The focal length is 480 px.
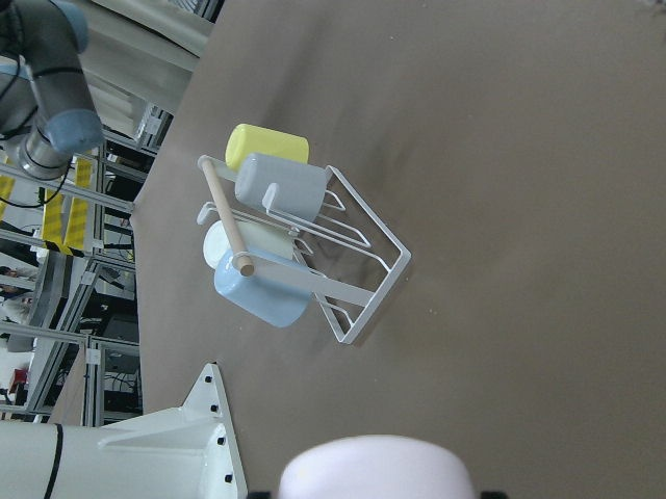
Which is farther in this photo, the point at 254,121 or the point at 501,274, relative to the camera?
the point at 254,121

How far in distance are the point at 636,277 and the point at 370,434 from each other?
0.944 feet

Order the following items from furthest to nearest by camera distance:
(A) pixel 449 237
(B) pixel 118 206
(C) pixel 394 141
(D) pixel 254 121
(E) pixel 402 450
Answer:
(B) pixel 118 206 → (D) pixel 254 121 → (C) pixel 394 141 → (A) pixel 449 237 → (E) pixel 402 450

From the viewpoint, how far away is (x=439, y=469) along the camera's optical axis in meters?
0.147

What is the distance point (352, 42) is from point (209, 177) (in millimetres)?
340

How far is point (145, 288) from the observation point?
1333 millimetres

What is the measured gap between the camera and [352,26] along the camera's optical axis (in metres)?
0.761

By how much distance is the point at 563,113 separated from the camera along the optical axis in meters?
0.409

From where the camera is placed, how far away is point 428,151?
53.5 cm

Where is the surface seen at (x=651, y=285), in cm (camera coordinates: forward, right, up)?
(31.8, 21.1, -2.5)

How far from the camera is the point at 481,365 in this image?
16.01 inches

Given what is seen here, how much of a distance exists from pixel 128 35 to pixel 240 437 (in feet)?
5.749

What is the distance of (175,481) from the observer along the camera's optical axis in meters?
0.687

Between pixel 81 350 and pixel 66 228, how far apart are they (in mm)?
870

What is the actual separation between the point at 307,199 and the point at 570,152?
10.05 inches

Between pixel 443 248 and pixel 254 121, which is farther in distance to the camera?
pixel 254 121

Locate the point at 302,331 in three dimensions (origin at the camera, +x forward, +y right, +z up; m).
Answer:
(0.639, -0.042, -0.111)

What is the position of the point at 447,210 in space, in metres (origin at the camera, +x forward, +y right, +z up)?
(0.486, 0.115, 0.038)

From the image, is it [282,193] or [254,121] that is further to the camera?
[254,121]

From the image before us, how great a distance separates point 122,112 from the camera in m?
2.520

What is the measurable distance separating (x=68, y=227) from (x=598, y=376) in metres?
2.711

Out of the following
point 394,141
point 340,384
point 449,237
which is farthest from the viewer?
point 394,141

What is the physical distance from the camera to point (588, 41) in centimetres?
40.8
